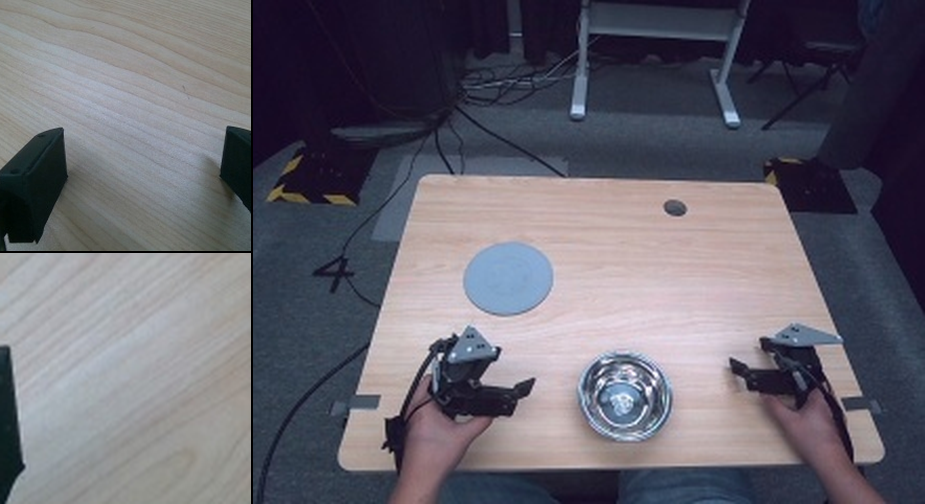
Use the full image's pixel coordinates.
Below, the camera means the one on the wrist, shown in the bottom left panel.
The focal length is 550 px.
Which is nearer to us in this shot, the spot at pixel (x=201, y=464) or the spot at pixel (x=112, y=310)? the spot at pixel (x=201, y=464)
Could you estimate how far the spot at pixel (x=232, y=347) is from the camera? 7.8 inches
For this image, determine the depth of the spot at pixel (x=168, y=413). 7.2 inches
